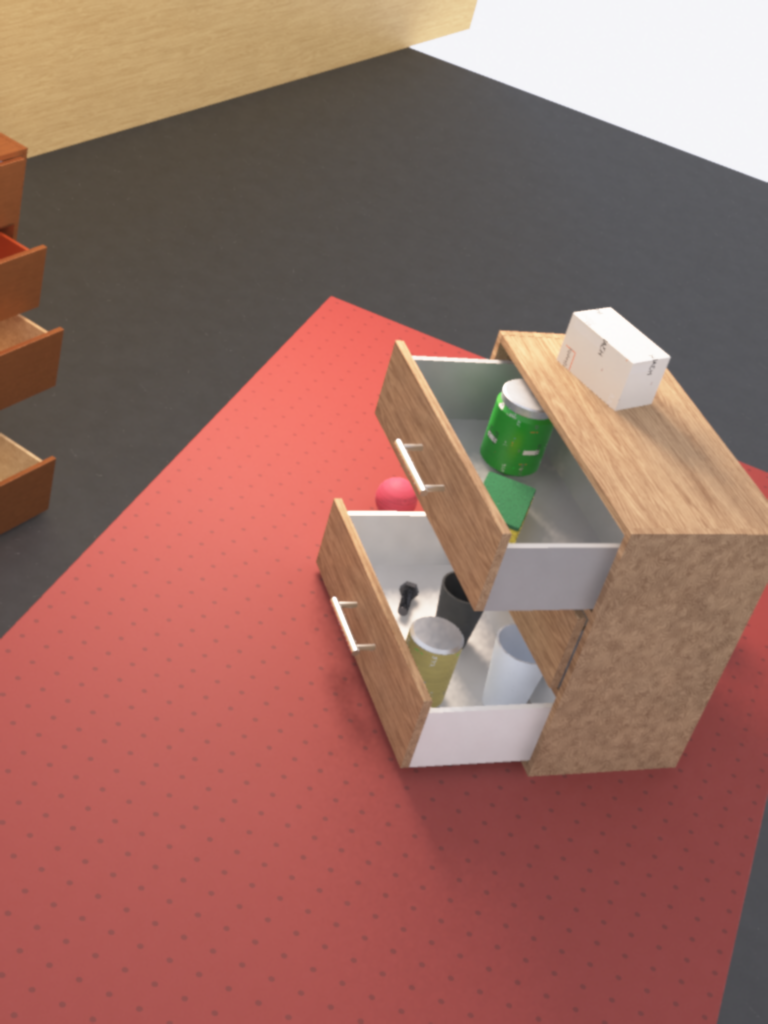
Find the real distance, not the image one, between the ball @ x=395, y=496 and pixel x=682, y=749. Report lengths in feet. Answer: Approx. 1.9 feet.
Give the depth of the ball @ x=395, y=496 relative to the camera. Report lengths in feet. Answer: Approx. 8.0 feet.
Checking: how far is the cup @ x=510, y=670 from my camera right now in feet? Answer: Approx. 6.9 feet.
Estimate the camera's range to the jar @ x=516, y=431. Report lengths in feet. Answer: Approx. 6.9 feet.
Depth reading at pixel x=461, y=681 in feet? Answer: Approx. 7.2 feet.
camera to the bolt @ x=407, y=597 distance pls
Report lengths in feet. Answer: Approx. 7.5 feet.
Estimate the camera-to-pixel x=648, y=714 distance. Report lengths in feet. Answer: Approx. 6.9 feet.
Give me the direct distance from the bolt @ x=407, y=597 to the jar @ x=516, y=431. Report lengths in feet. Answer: Approx. 1.1 feet.
